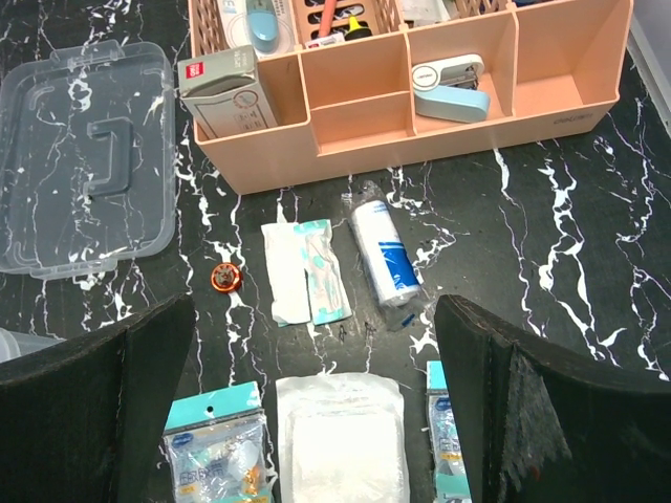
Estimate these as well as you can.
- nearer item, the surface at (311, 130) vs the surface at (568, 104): surface at (311, 130)
